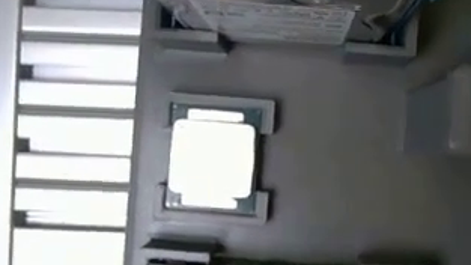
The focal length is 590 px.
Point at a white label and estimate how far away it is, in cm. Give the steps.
Position in the image: (241, 21)
Edges: (204, 20), (350, 26)
Size in the image = sqrt((350 - 204)^2 + (26 - 20)^2) = 146 px
Actual size ≈ 6.3 cm
Distance from the camera = focal length * actual size / size in the image = 590 * 6.3 / 146 = 25.5 cm
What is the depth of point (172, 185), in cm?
30.1
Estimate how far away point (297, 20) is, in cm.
24.2
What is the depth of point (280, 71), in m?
0.32
